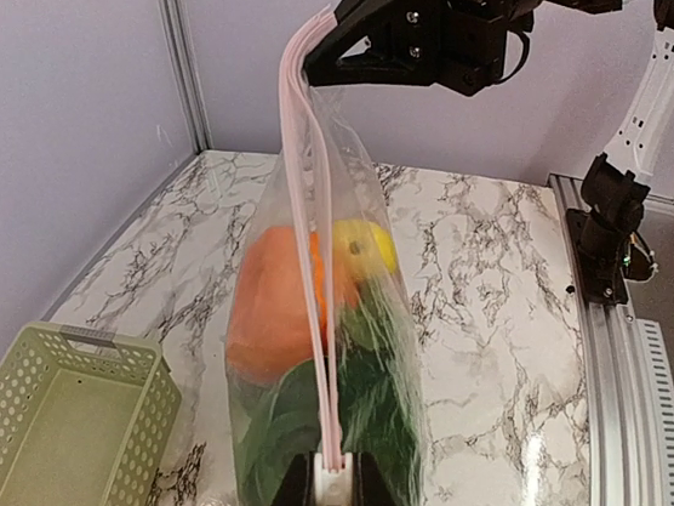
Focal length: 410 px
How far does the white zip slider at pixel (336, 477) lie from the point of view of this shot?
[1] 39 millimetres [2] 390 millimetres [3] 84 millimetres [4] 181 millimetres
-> 3
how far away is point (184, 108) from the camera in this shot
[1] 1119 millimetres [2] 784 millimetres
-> 2
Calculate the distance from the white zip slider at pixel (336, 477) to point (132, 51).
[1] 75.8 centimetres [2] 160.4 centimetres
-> 1
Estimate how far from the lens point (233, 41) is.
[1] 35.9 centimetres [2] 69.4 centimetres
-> 2
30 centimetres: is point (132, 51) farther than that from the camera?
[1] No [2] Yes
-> 2
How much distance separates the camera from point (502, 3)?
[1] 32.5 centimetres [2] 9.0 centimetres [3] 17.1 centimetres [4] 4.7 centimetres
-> 3
